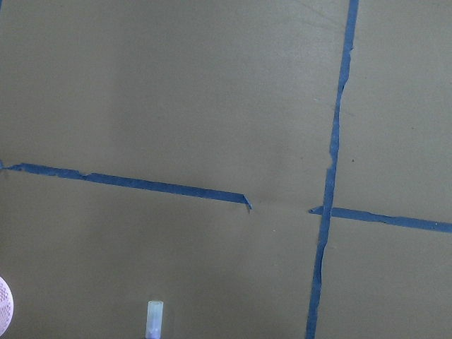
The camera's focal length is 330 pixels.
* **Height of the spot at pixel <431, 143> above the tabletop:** 0 millimeters.
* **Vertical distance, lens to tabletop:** 353 millimeters.
